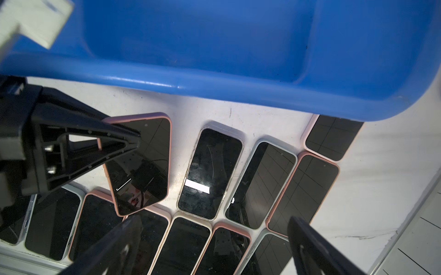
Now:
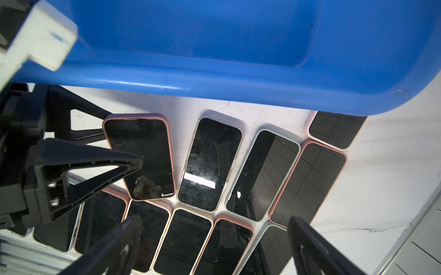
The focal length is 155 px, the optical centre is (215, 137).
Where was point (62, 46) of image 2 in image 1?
moved
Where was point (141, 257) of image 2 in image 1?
[137, 266]
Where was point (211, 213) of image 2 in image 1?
[210, 221]
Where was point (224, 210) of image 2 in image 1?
[223, 218]
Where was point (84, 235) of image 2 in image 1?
[79, 244]
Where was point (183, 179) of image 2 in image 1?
[184, 188]
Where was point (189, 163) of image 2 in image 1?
[190, 172]
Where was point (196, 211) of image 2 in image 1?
[195, 219]
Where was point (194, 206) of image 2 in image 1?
[193, 214]
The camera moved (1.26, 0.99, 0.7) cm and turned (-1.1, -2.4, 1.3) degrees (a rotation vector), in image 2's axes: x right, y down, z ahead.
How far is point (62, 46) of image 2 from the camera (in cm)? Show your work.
In image 1: it moved, so can't triangulate
Depth by eye ≈ 9.2 cm
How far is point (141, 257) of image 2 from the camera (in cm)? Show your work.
In image 1: (137, 266)
Lens distortion: small, but non-square pixels can throw off triangulation
Depth by eye ≈ 28.9 cm
